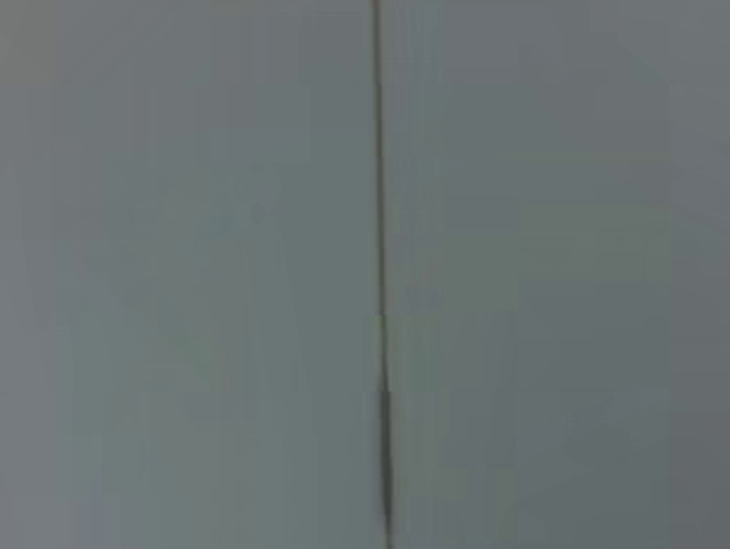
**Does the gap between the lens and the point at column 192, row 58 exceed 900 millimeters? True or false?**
False.

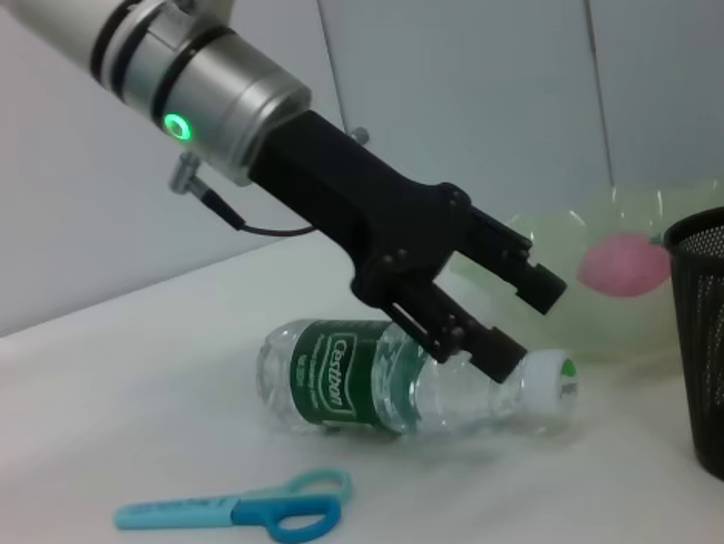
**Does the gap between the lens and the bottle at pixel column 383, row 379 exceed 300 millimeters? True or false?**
True.

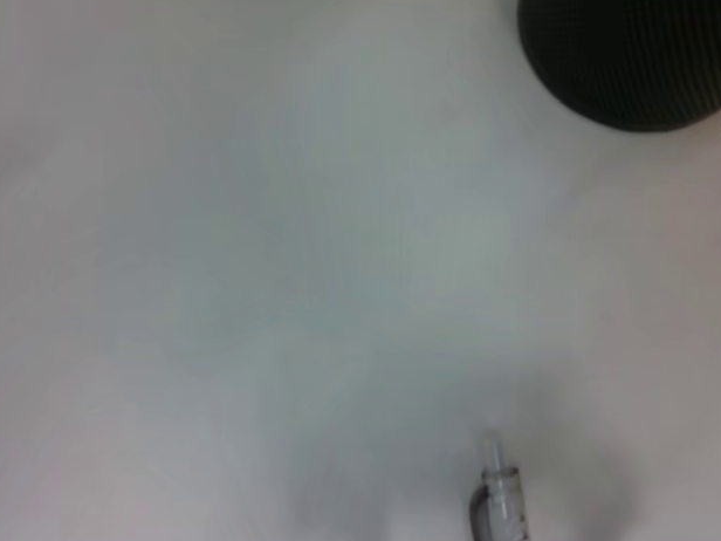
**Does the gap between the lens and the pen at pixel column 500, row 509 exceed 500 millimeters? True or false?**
False.

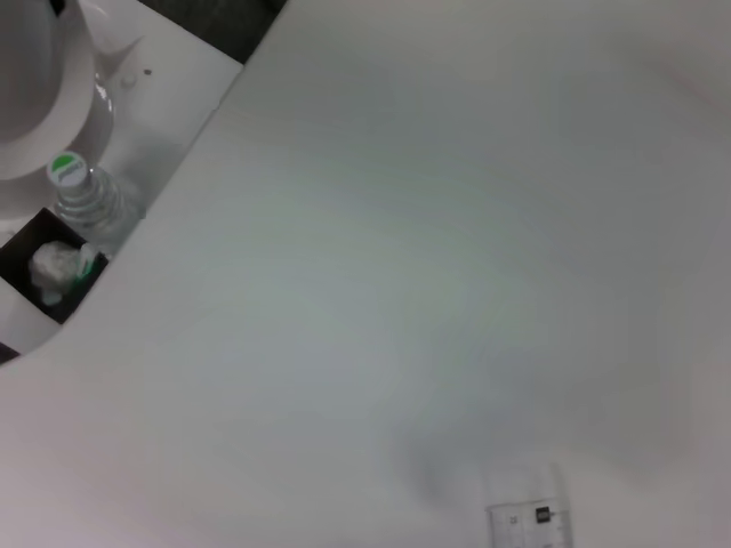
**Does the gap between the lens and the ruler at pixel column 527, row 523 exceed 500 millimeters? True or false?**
False.

